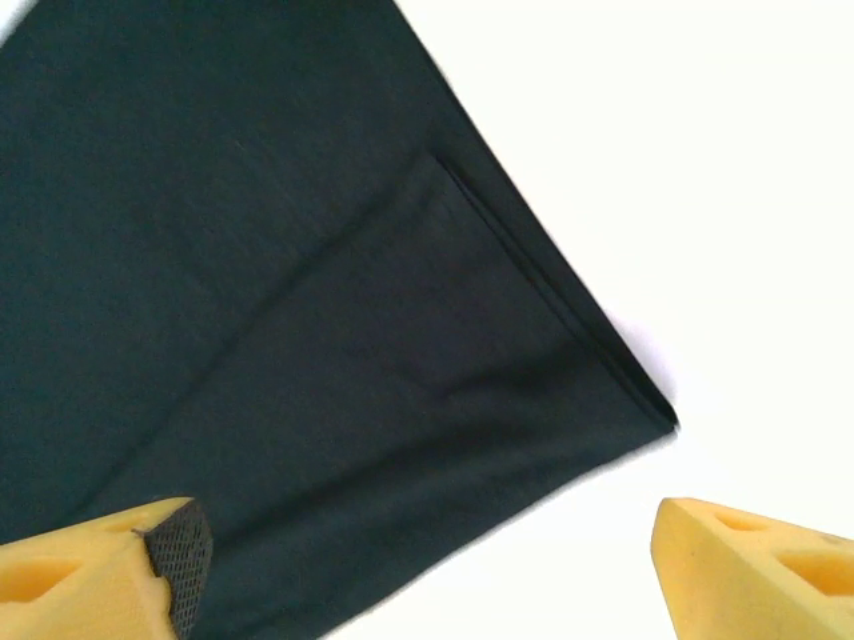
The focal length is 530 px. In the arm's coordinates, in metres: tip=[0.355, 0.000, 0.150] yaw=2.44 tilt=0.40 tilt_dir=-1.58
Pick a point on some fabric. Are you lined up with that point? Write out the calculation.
Fabric: at (291, 310)
Going straight down, the gripper lands at: (513, 361)
Offset right in the picture ≈ -0.105 m
Offset up in the picture ≈ 0.020 m
Picture right, in the arm's axes = (cos(yaw), sin(yaw)) = (cos(2.44), sin(2.44)) = (-0.764, 0.645)
Picture up, in the arm's axes = (-sin(yaw), cos(yaw)) = (-0.645, -0.764)
Move = offset right · picture right + offset up · picture up = -0.105 · (-0.764, 0.645) + 0.020 · (-0.645, -0.764) = (0.067, -0.083) m
Goal = tip + move = (0.355, 0.000) + (0.067, -0.083) = (0.422, -0.083) m
Length of the move = √(0.067² + (-0.083)²) = 0.107 m
Lined up (within 0.02 m)? 0.107 ≥ 0.02, so no
